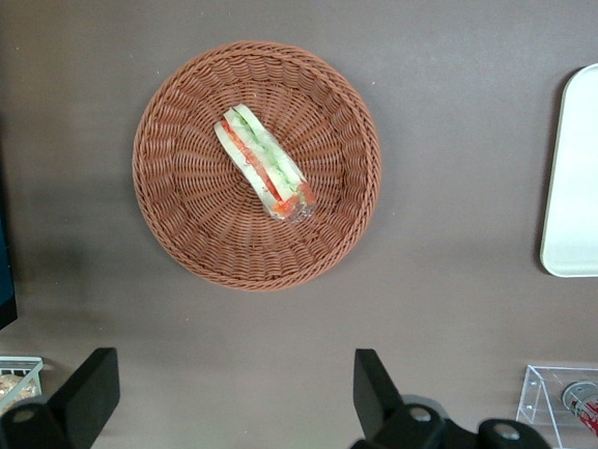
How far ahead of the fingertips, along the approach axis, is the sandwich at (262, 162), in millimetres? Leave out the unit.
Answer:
278
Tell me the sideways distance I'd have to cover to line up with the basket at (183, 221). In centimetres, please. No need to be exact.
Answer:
left by 10
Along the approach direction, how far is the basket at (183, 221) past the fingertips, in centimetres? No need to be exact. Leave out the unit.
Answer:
37
